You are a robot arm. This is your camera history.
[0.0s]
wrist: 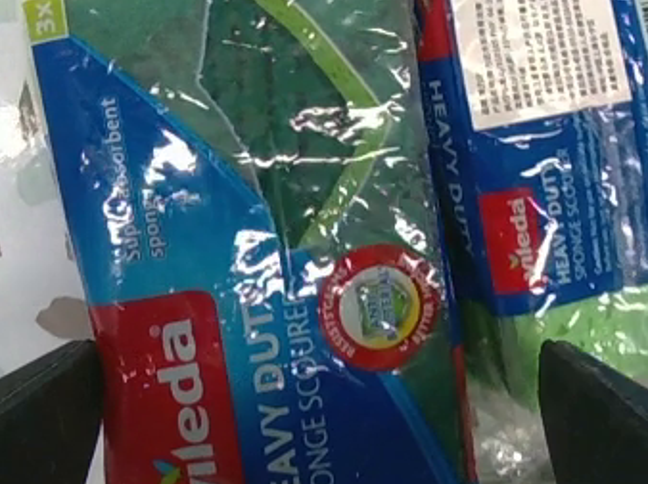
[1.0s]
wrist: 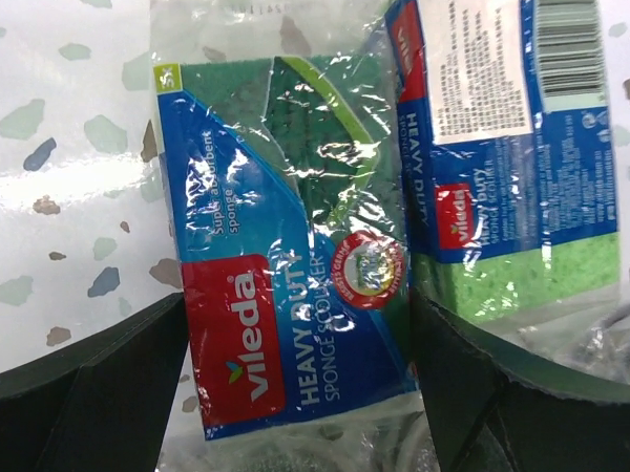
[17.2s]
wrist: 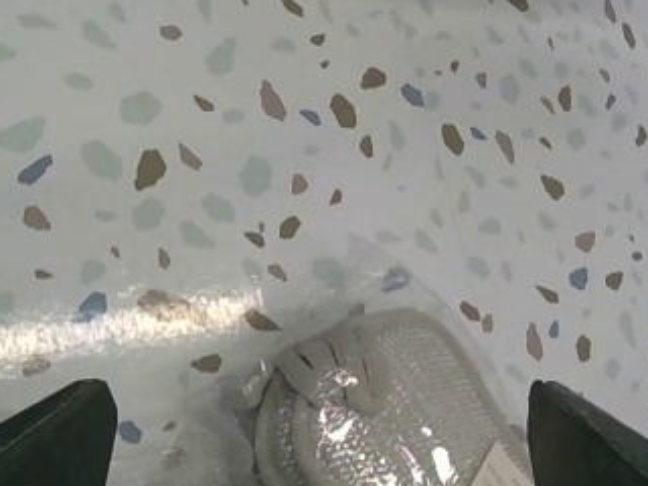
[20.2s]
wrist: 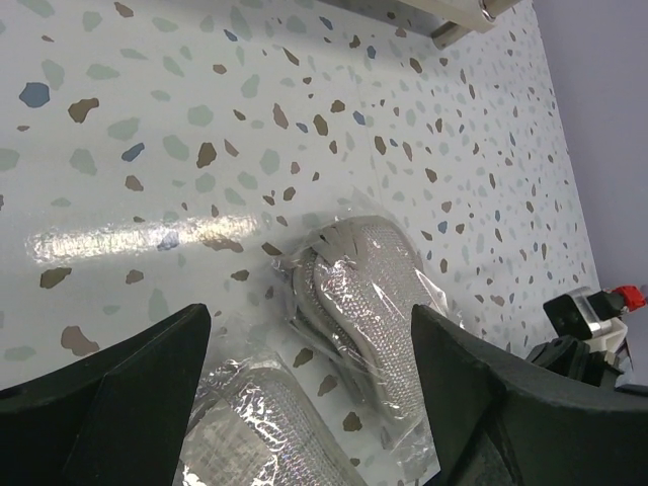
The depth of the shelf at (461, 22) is 40.8 centimeters.
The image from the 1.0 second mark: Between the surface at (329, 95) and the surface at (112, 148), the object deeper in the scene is the surface at (112, 148).
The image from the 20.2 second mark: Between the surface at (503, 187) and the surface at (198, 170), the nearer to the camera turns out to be the surface at (198, 170).
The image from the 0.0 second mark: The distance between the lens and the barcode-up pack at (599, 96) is 14.9 centimeters.
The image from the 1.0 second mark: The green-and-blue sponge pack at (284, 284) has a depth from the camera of 12.6 centimeters.
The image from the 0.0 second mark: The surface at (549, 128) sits 14.8 centimeters from the camera.
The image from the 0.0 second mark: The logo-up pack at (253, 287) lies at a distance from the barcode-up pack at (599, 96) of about 7.9 centimeters.
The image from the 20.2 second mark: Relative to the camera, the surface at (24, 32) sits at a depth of 21.1 centimeters.
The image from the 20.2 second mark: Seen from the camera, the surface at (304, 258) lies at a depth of 25.1 centimeters.
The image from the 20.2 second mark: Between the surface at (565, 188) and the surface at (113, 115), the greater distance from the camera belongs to the surface at (565, 188).
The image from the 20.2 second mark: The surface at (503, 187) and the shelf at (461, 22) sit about 21.0 centimeters from each other.
